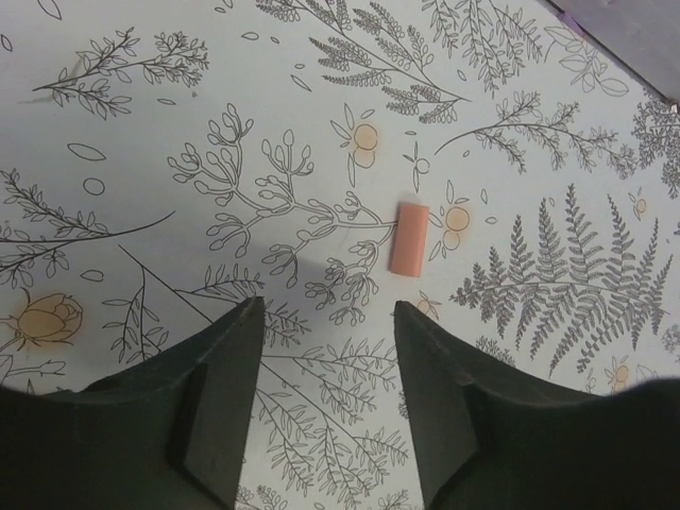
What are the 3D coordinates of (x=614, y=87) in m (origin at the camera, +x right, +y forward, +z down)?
(0.147, 0.213, -0.089)

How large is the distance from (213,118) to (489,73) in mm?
124

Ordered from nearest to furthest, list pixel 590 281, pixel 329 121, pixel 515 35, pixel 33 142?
pixel 33 142 < pixel 329 121 < pixel 515 35 < pixel 590 281

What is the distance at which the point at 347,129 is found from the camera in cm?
16.7

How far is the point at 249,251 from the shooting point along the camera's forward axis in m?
0.16

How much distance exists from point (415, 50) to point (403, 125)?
3.2cm

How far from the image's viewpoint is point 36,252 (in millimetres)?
136

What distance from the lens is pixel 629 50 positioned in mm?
208

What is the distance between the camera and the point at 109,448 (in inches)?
2.08

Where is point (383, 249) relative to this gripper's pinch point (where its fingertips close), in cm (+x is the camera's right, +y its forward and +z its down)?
(2.3, 3.1, -2.2)

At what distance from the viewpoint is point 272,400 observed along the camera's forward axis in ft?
0.56

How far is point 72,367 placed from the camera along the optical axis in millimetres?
145

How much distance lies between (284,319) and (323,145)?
0.234 ft

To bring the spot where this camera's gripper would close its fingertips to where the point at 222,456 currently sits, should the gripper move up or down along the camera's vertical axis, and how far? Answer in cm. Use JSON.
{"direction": "down", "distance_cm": 2.9}

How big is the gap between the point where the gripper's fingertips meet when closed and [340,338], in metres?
0.03

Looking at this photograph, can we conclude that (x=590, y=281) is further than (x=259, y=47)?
Yes

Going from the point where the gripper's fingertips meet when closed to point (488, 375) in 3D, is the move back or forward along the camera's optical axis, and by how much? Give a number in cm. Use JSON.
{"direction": "back", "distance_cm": 6.9}

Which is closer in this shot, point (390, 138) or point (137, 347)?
point (137, 347)

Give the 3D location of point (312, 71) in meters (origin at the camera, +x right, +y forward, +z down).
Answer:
(-0.007, 0.159, -0.072)

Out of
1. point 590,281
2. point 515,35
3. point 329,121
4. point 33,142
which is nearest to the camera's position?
point 33,142

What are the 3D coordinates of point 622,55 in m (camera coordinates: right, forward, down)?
(0.149, 0.211, -0.104)

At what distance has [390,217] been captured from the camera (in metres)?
0.18

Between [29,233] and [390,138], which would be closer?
[29,233]

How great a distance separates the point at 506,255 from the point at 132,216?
0.547 ft

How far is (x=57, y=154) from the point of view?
135 millimetres

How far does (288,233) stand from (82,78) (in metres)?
0.09

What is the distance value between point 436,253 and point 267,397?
0.10m
